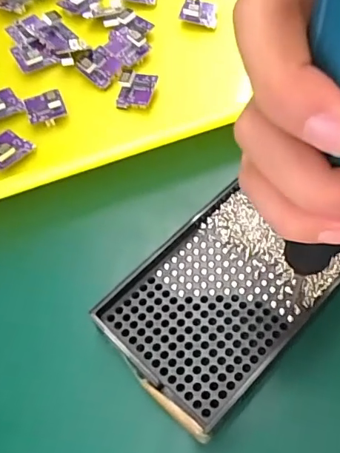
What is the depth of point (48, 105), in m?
0.32
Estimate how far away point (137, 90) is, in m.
0.33
